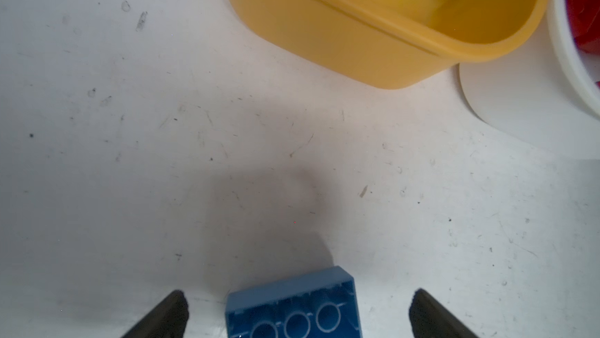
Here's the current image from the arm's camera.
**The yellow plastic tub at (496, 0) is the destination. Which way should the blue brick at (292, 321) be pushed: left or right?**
Right.

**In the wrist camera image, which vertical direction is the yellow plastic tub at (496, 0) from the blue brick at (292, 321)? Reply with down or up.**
Up.

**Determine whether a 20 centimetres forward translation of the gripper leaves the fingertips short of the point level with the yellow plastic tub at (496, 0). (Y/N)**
N.

